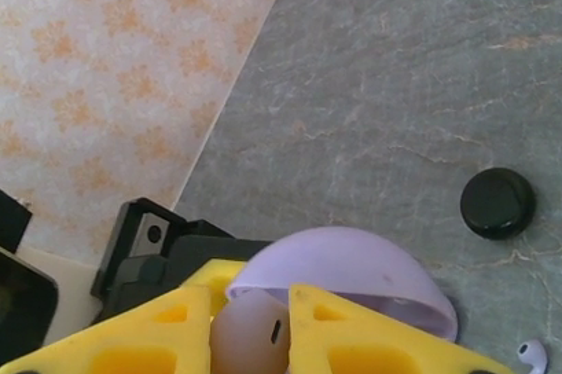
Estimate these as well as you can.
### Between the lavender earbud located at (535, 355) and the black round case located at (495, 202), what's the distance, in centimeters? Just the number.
9.3

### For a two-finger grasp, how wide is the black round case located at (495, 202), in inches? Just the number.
1.8

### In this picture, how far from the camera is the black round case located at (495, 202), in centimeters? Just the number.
35.4

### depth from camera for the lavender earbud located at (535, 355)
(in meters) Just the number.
0.310

